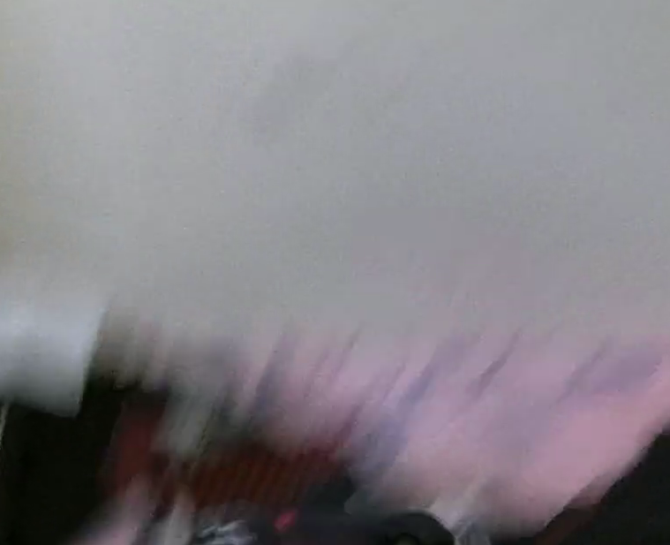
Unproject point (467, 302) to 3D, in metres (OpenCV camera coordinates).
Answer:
(0.088, 0.019, 0.429)

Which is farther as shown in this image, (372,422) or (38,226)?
(38,226)

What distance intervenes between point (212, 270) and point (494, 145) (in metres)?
0.27

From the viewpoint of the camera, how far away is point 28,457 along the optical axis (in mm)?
368

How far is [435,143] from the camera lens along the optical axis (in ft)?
1.31

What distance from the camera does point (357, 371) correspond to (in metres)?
0.47

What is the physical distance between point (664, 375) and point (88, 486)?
0.35 m

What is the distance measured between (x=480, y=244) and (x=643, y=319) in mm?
112

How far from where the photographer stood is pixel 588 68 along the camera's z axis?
32.8 cm

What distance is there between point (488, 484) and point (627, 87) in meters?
0.23

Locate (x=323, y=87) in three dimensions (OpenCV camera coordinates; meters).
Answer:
(-0.010, -0.124, 0.428)

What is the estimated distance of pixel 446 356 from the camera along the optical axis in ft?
1.48

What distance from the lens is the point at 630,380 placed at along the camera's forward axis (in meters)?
0.36

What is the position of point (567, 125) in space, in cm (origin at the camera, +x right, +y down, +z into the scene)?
(12.7, -8.6, 34.7)

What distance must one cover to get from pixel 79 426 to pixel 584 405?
0.32 metres

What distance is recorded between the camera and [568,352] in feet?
1.30

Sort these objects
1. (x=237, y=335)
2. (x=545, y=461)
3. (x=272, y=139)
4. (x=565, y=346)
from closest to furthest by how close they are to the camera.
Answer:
(x=545, y=461)
(x=565, y=346)
(x=272, y=139)
(x=237, y=335)

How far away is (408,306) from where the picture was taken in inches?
17.96

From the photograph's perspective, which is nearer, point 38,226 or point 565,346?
point 565,346

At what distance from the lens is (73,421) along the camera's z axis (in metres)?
0.39

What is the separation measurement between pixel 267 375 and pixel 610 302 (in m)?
0.27

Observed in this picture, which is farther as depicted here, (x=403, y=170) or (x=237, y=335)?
(x=237, y=335)

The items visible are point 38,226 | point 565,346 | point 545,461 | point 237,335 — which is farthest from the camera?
point 38,226
